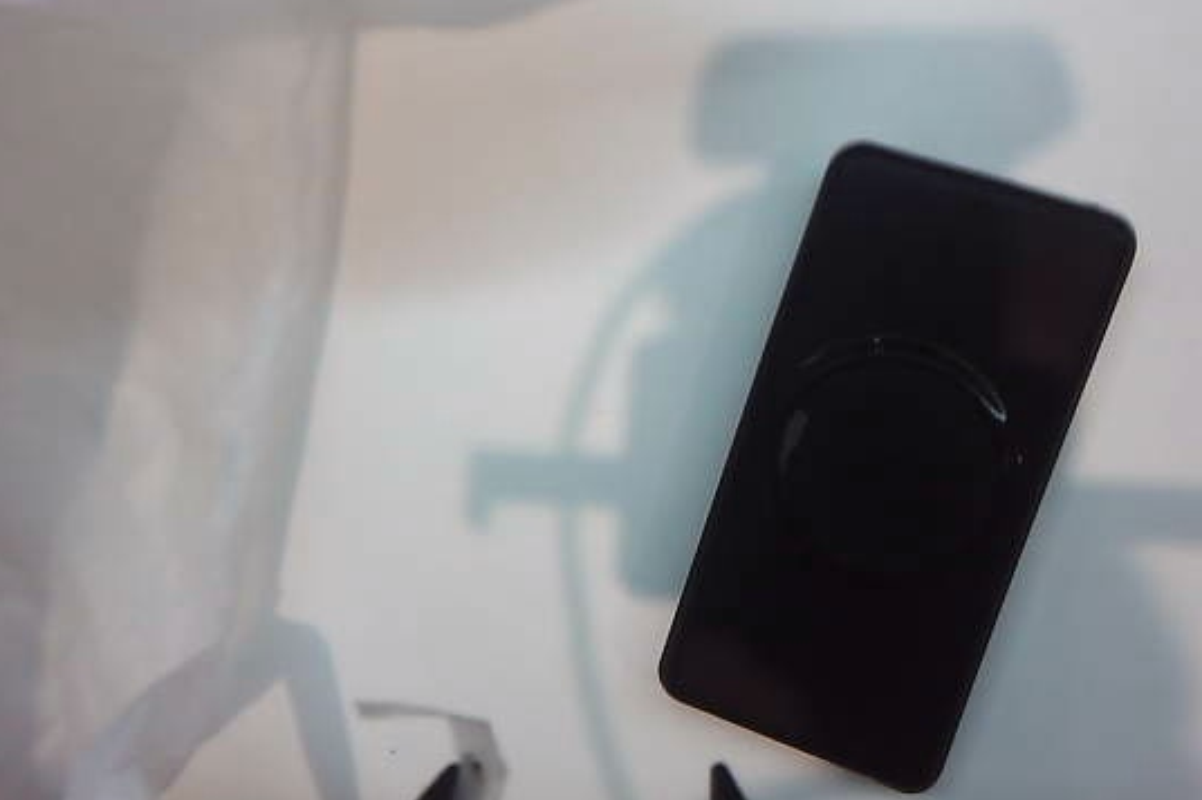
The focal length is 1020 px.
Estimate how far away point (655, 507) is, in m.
0.26
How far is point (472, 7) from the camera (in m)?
0.27
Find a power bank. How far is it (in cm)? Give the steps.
Position in the image: (902, 462)
Edges: (784, 745), (993, 177)
Span in pixels = √((993 − 784)² + (745 − 177)²) = 605 px
Real span ≈ 14.2 cm
Depth = focal length × real span ÷ span in pixels = 1020 × 14.2 ÷ 605 = 23.9 cm
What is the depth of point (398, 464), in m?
0.28
